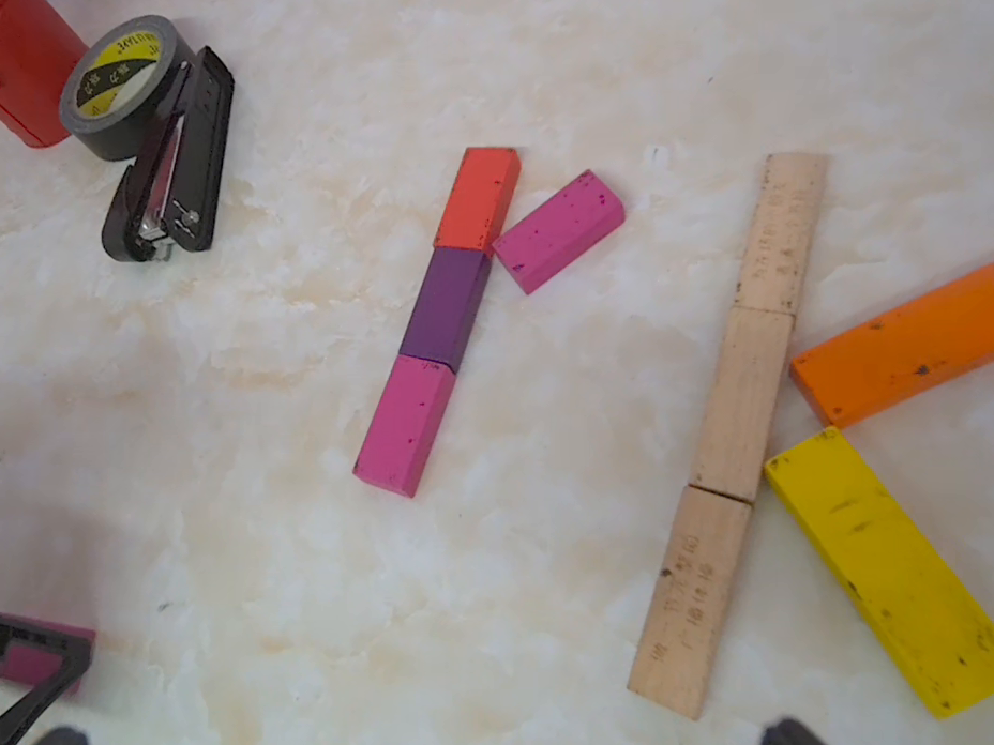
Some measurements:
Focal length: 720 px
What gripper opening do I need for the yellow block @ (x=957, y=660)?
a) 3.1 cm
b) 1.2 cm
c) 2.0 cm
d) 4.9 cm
a) 3.1 cm
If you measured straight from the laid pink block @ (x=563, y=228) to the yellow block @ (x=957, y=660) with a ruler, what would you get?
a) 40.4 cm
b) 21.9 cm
b) 21.9 cm
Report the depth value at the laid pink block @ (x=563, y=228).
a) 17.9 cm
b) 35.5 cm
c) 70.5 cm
b) 35.5 cm
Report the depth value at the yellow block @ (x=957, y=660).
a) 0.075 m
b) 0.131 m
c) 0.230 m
c) 0.230 m
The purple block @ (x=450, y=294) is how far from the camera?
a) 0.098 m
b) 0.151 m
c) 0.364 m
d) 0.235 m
c) 0.364 m
